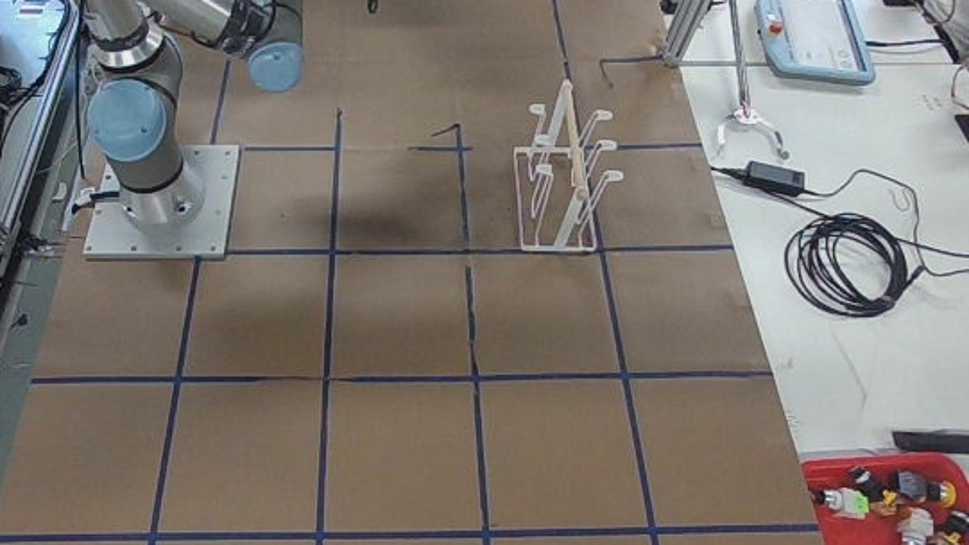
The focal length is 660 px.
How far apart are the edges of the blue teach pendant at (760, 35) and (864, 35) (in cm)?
22.7
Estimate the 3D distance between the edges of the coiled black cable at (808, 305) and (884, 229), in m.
0.236
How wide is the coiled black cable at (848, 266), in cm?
19.6
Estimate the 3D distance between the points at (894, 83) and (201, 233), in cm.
152.5
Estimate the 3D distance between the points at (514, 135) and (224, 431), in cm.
77.6
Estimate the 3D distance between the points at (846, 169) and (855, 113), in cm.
17.2
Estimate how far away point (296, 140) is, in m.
1.304
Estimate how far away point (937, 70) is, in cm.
148.1
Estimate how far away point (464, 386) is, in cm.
105.0
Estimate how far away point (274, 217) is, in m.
1.218
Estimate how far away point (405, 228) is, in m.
1.202
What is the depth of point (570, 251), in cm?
116.9
